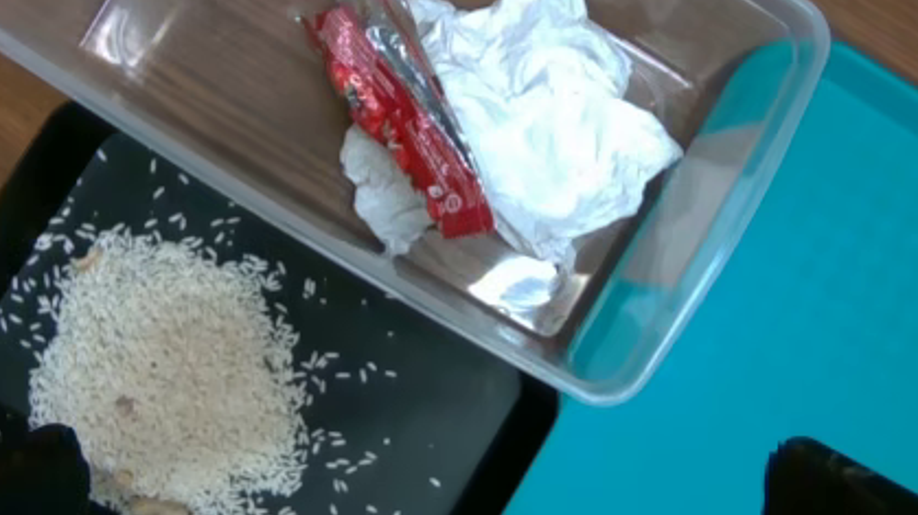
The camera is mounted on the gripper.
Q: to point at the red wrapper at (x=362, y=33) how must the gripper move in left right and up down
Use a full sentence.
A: Lining the jaws up with the red wrapper requires a translation of 3.1 centimetres left and 0.4 centimetres up.
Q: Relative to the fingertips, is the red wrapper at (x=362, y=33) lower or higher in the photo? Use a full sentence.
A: In the photo, the red wrapper at (x=362, y=33) appears higher than the fingertips.
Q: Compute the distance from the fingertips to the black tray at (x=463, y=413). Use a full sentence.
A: Measured at the fingertips, my distance to the black tray is 27.6 centimetres.
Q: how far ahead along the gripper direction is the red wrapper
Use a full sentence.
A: The along-axis distance from the fingertips to the red wrapper works out to 25.5 centimetres.
